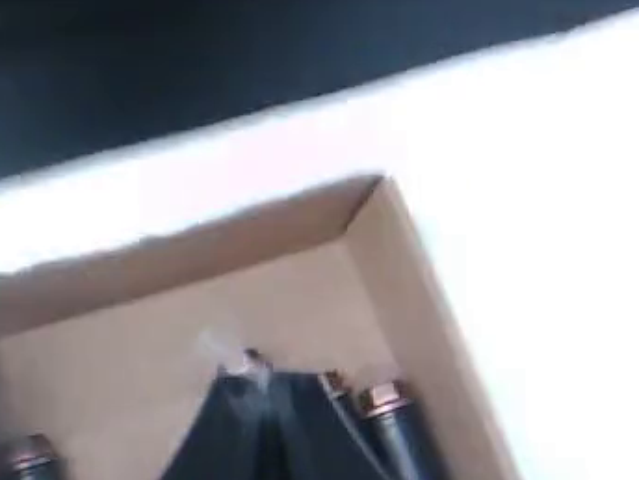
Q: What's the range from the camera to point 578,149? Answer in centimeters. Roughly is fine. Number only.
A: 41
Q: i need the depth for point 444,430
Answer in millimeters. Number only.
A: 331
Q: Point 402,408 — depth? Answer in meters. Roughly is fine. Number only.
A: 0.33
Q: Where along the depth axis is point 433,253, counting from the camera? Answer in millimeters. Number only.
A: 375
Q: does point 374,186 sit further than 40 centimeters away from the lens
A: no
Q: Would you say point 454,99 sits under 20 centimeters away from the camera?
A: no
